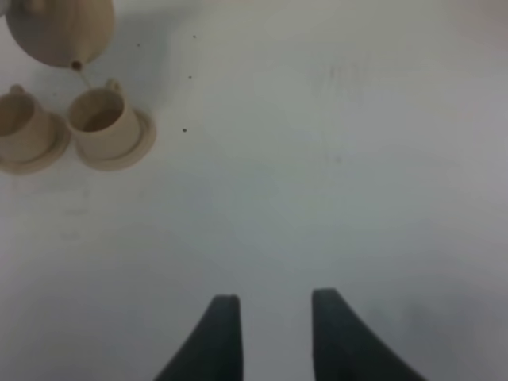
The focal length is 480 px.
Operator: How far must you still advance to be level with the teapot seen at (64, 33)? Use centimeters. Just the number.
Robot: 31.2
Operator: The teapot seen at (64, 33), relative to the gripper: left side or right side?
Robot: left
